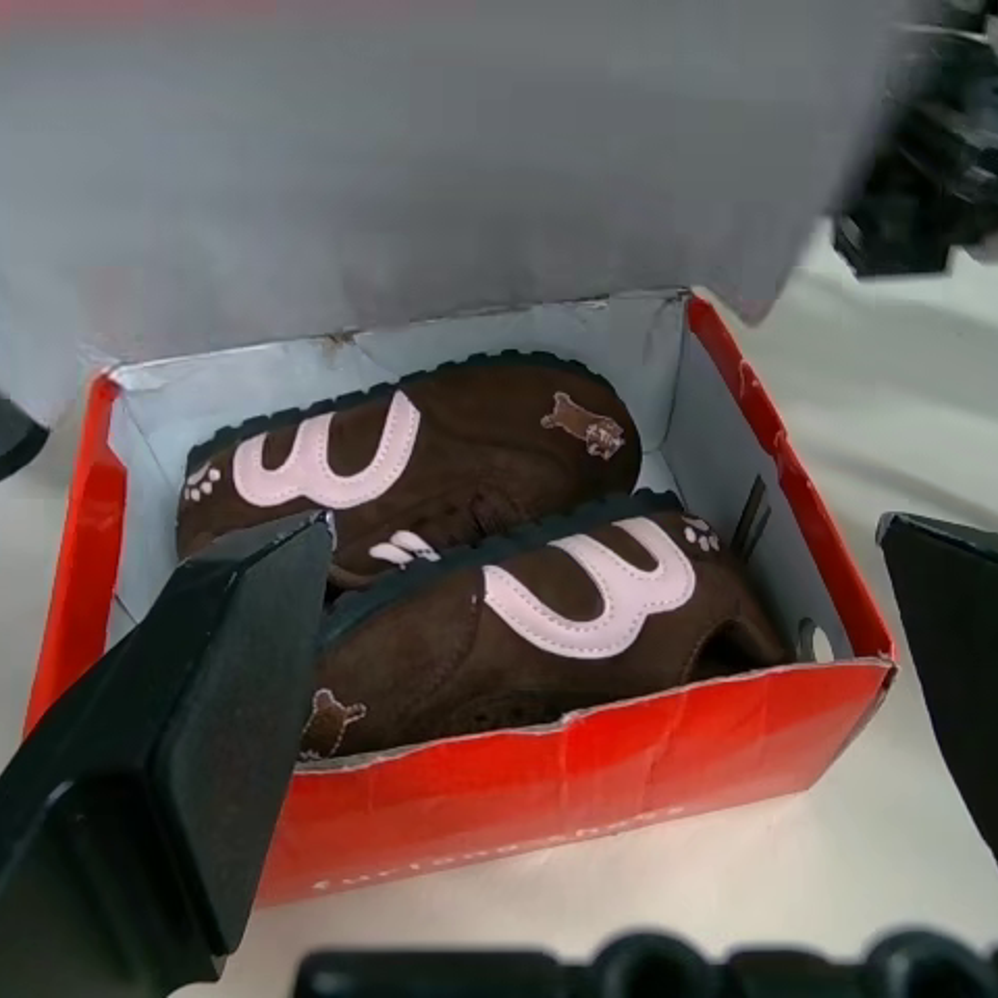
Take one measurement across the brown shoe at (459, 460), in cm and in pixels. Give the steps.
Physical size ≈ 14.8 cm
Endpoints: (177, 541), (629, 412)
Apparent size = sqrt((629 - 177)^2 + (541 - 412)^2) = 470 px
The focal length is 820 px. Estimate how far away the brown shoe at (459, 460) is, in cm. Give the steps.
Depth = focal length * physical size / apparent size = 820 * 14.8 / 470 = 25.8 cm
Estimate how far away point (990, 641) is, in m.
0.080
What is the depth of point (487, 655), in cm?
20.7
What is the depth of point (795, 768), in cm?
22.3
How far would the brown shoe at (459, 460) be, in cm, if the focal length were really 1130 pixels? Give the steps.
Depth = focal length * physical size / apparent size = 1130 * 14.8 / 470 = 35.6 cm
